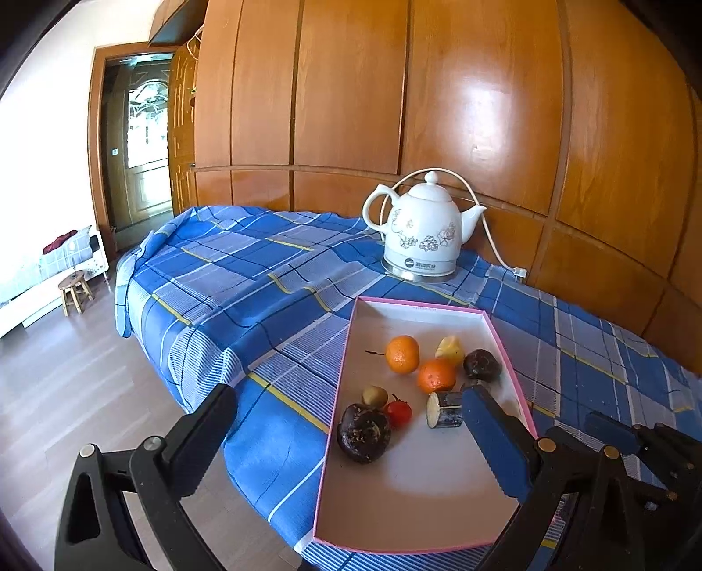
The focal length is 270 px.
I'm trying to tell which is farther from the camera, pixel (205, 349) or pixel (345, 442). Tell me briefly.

Pixel (205, 349), I'd say.

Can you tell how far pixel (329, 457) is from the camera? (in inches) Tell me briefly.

Approximately 7.4 inches.

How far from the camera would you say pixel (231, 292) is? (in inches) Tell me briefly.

Roughly 16.6 inches from the viewpoint.

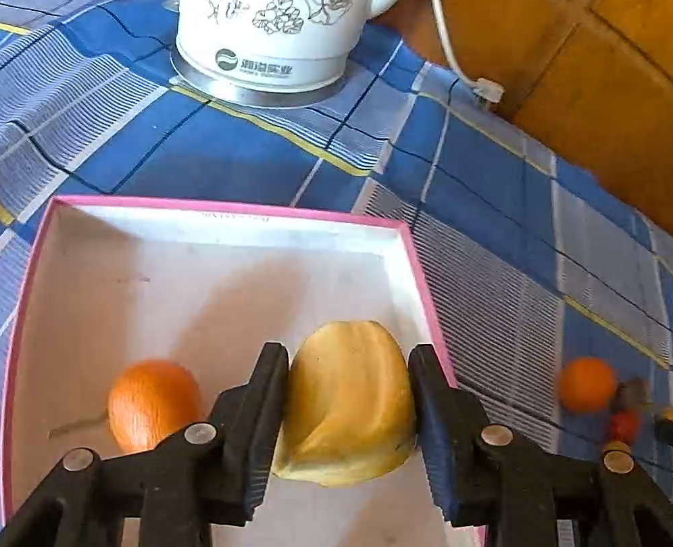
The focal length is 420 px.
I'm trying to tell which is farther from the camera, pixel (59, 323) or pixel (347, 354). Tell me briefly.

Pixel (59, 323), I'd say.

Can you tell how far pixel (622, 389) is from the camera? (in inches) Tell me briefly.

Approximately 9.7 inches.

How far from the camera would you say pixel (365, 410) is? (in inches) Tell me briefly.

Roughly 3.9 inches from the viewpoint.

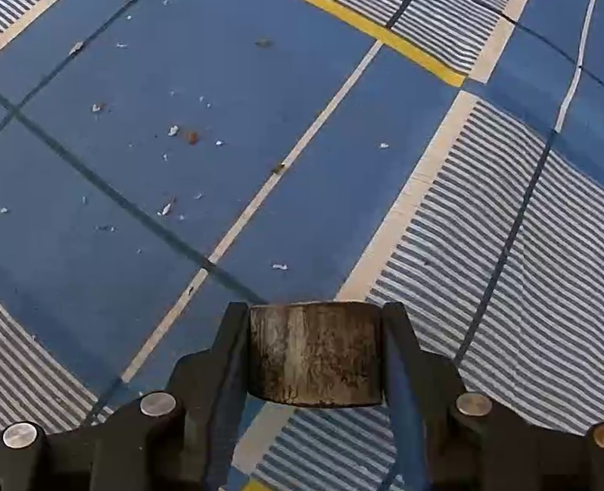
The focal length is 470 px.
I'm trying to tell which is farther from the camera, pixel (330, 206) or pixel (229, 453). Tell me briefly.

Pixel (330, 206), I'd say.

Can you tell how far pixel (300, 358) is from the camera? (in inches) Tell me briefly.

Approximately 4.1 inches.

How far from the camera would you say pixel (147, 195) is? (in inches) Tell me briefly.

Roughly 5.6 inches from the viewpoint.

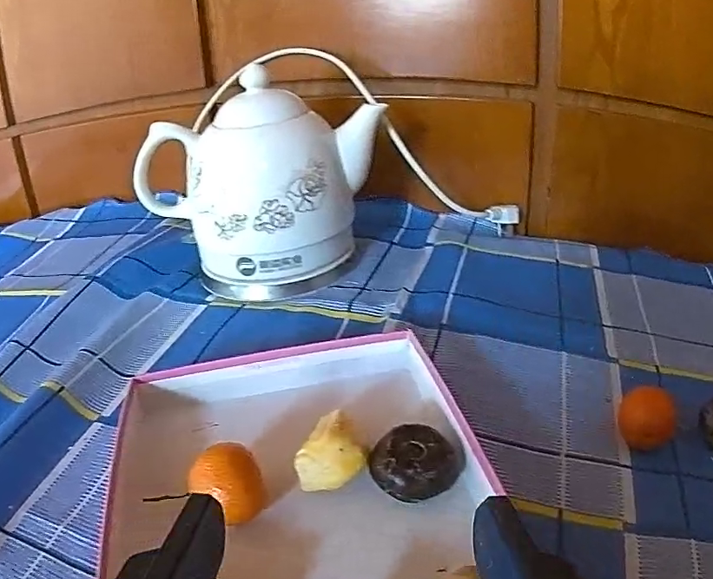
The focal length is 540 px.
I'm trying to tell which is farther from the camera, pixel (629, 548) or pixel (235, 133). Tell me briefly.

Pixel (235, 133), I'd say.

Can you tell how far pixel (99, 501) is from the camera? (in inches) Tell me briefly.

Approximately 10.5 inches.

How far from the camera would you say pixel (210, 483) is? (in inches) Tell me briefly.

Roughly 9.2 inches from the viewpoint.

